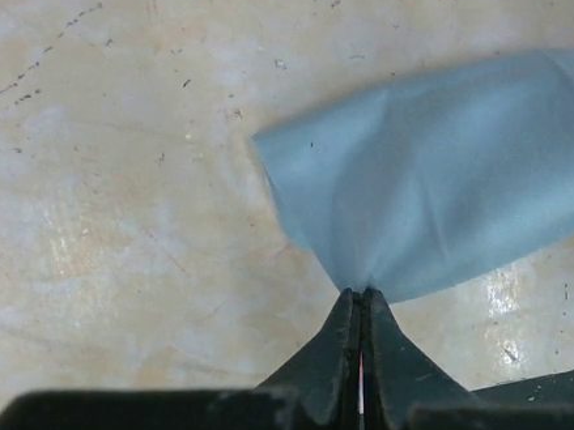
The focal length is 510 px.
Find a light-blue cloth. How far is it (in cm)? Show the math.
Pixel: (429, 178)
Opposite edges: (485, 61), (546, 245)
Apparent span = √((546 − 485)² + (245 − 61)²) = 194 px
Real span ≈ 5.9 cm
Depth = focal length × real span ÷ apparent span = 510 × 5.9 ÷ 194 = 15.5 cm
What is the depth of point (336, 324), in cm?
11.6
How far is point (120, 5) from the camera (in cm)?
17.1
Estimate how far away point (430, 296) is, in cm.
19.3
